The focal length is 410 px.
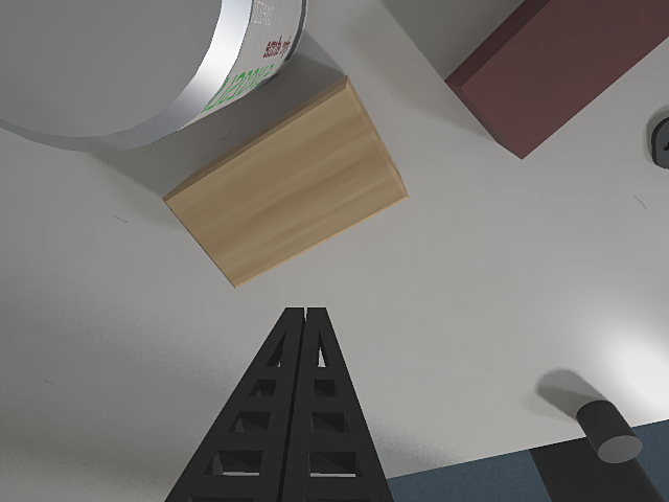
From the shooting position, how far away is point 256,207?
163 millimetres

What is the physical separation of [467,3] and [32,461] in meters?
0.403

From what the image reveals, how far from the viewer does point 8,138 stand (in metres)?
0.192

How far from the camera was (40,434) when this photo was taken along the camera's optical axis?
0.945ft

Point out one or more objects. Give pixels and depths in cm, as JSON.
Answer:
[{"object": "block", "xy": [290, 186], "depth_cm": 15.9}, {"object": "cylinder", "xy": [608, 432], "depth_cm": 23.8}]

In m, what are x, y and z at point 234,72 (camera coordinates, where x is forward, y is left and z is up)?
(0.082, 0.020, 0.036)

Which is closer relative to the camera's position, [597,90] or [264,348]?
[264,348]

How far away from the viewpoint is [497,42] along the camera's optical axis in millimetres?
151

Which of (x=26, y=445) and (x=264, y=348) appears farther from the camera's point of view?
(x=26, y=445)

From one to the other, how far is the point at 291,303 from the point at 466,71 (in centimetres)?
14.5

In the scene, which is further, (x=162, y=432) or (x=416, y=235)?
(x=162, y=432)

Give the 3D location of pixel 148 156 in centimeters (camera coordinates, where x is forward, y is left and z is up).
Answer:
(19.3, 8.9, 4.5)

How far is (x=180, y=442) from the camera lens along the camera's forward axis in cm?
28.8

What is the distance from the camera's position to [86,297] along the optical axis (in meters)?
0.232

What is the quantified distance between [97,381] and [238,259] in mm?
164

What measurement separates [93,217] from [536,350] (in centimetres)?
25.8

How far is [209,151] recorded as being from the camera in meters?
0.191

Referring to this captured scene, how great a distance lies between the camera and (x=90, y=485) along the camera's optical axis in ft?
1.029
